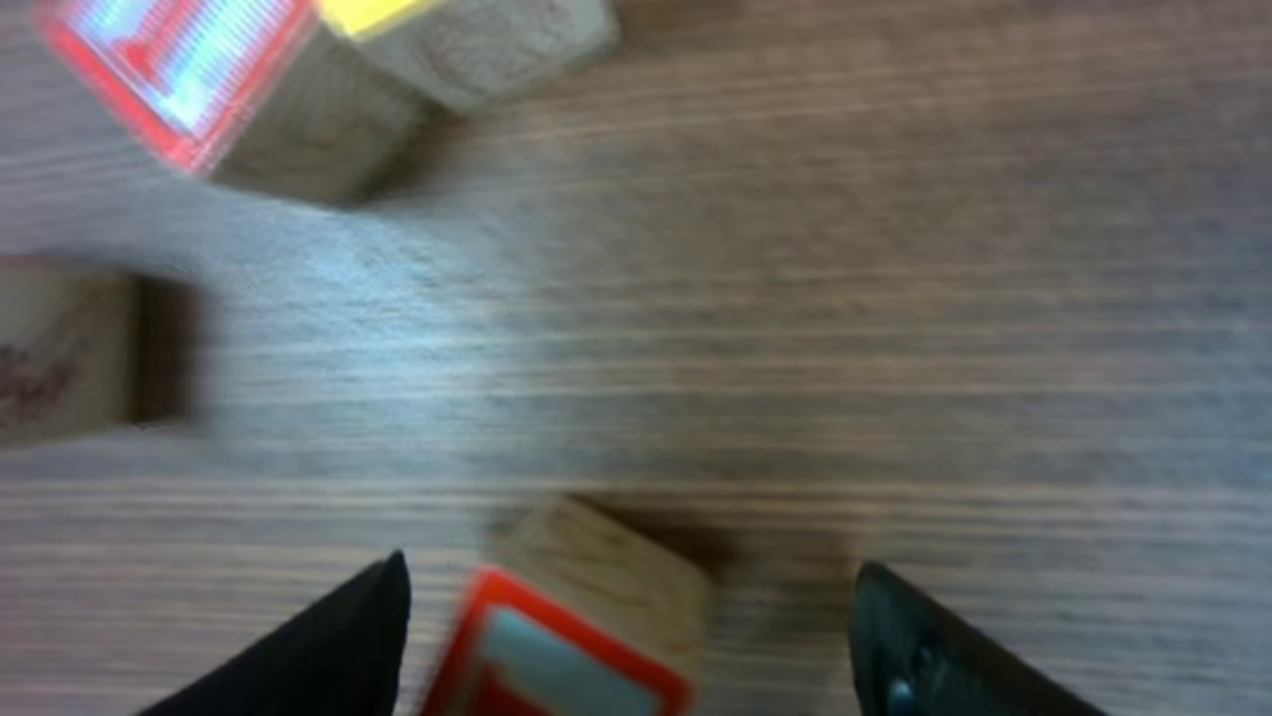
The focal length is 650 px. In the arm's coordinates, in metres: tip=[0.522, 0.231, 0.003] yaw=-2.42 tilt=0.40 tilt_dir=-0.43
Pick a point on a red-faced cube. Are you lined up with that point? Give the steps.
Red-faced cube: at (573, 647)
Where the gripper would land: (628, 592)
Error right in the picture ~ -0.003 m
Error up in the picture ~ 0.001 m
Picture right, in the arm's axes = (cos(yaw), sin(yaw)) = (cos(-2.42), sin(-2.42)) = (-0.751, -0.661)
Picture up, in the arm's axes = (-sin(yaw), cos(yaw)) = (0.661, -0.751)
Move = error right * picture right + error up * picture up = -0.003 * (-0.751, -0.661) + 0.001 * (0.661, -0.751) = (0.003, 0.001) m
Target = tip + move = (0.522, 0.231) + (0.003, 0.001) = (0.525, 0.232) m
Length of the move = sqrt(0.003**2 + 0.001**2) = 0.003 m
Lined up (within 0.02 m)? 0.003 < 0.02, so yes
